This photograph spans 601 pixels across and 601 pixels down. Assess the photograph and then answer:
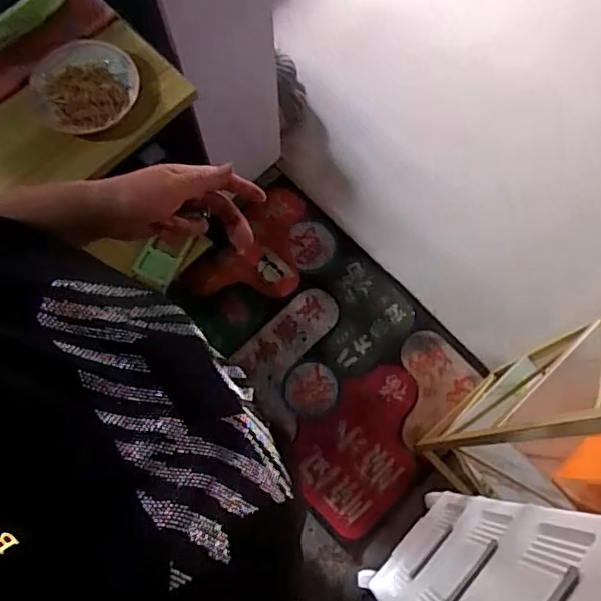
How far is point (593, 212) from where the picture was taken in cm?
195.0

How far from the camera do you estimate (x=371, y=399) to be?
1459 millimetres

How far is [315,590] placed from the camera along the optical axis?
1.360 meters

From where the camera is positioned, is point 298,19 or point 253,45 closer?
point 253,45

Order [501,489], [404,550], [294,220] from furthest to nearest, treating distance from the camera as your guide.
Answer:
[294,220], [404,550], [501,489]

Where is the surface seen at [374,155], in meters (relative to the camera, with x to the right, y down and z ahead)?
(0.260, -0.512, 2.005)

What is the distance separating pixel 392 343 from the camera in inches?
59.00

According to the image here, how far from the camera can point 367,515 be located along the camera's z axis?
1.373m

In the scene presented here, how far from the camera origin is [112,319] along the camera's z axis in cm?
36.3

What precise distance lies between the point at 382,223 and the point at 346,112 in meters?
0.589

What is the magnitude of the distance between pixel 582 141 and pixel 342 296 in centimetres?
110.8

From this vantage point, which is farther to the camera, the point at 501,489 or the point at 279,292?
the point at 279,292

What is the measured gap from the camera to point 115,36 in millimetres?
943

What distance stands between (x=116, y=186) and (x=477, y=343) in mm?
1336

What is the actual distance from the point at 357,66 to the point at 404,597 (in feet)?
5.200

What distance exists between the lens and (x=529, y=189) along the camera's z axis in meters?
2.060

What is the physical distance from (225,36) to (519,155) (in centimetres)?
121.4

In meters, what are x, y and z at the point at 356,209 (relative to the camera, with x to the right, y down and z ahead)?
(0.155, -0.252, 1.578)

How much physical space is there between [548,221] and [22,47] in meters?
1.729

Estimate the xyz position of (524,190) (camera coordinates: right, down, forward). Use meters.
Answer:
(0.817, -0.400, 2.071)

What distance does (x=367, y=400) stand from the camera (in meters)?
1.461

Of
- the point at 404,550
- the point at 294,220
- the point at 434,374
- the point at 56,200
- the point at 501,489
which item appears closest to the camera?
the point at 56,200

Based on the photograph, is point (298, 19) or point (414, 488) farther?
point (298, 19)
